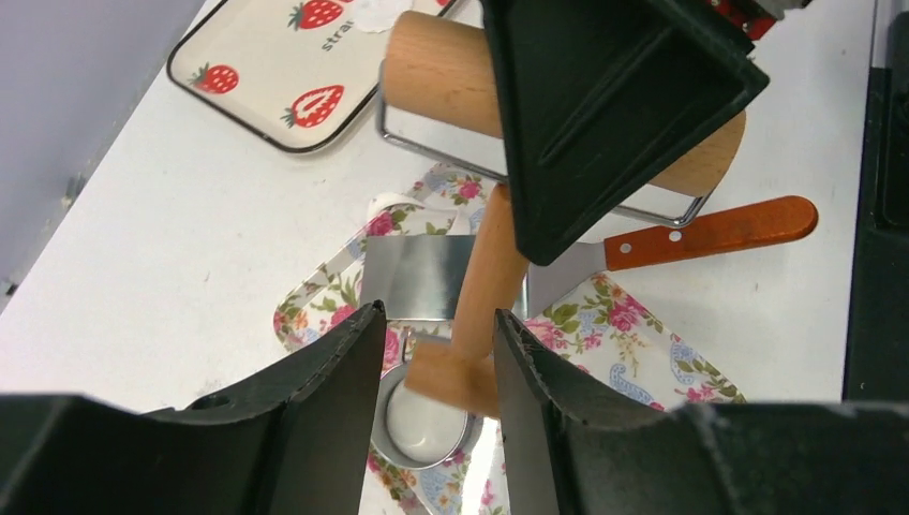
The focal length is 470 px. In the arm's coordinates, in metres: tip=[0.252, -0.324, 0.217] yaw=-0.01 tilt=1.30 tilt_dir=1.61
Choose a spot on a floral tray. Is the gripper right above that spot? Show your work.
Floral tray: at (632, 333)
Where the gripper would land: (461, 349)
Error right in the image ≈ 0.097 m
Error up in the image ≈ 0.042 m
Image right, in the arm's axes = (cos(yaw), sin(yaw)) = (cos(-0.01), sin(-0.01)) = (1.000, -0.010)
Image up, in the arm's axes = (-sin(yaw), cos(yaw)) = (0.010, 1.000)
Move = error right × image right + error up × image up = 0.097 × (1.000, -0.010) + 0.042 × (0.010, 1.000) = (0.097, 0.041) m
Goal = tip + move = (0.252, -0.324) + (0.097, 0.041) = (0.349, -0.283) m
Length of the move = √(0.097² + 0.041²) = 0.105 m
Lined up (within 0.02 m)? 0.105 ≥ 0.02, so no
